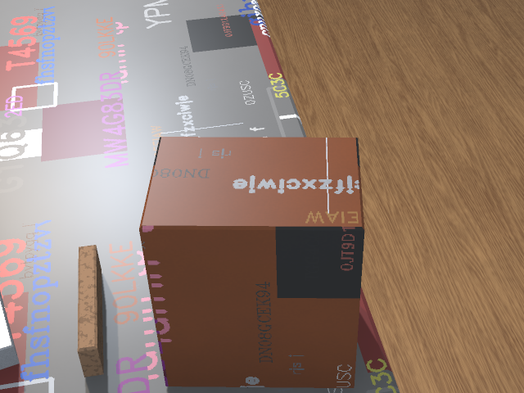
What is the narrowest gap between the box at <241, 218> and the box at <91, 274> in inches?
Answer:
0.9
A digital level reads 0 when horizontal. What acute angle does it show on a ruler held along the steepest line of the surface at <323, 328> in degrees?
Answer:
90
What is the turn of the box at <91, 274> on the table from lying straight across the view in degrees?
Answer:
81
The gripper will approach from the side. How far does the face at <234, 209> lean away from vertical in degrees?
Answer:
90
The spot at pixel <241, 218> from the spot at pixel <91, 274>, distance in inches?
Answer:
3.7
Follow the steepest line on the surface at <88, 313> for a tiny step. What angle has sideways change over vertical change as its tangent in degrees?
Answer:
90
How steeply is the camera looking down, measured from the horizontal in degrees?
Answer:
41
